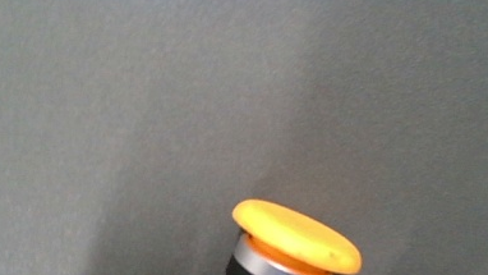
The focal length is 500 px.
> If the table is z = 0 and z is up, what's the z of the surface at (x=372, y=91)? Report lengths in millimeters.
It's 0 millimetres up.
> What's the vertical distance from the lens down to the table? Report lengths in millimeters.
It's 156 millimetres up.
